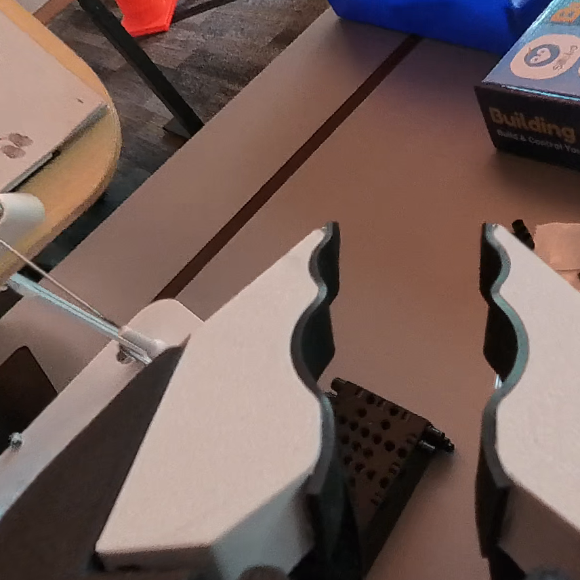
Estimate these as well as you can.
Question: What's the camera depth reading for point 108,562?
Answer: Roughly 6.8 cm.

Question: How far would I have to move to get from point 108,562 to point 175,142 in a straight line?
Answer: Roughly 235.9 cm.

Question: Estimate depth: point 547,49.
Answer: Roughly 31.8 cm.

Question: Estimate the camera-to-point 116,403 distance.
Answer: Roughly 9.0 cm.

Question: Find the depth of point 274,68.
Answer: Roughly 61.7 cm.

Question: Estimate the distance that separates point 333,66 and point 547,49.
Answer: Roughly 27.5 cm.

